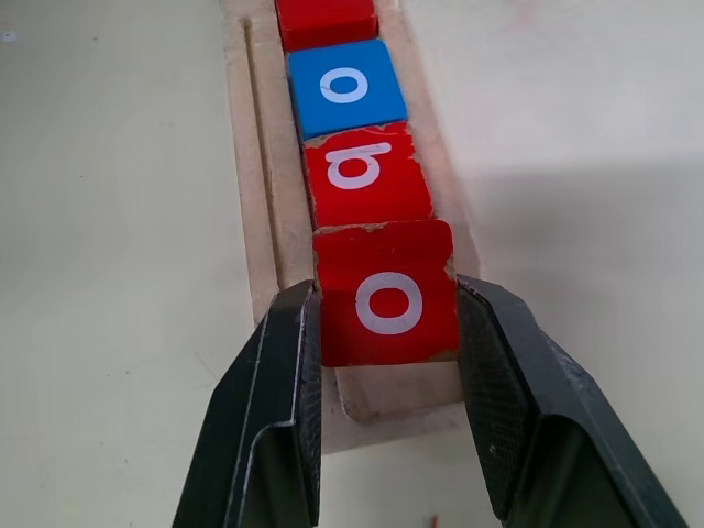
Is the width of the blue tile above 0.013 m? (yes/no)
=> Yes
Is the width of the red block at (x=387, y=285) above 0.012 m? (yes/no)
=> Yes
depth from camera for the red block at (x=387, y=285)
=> The distance between the lens and the red block at (x=387, y=285) is 0.095 m.
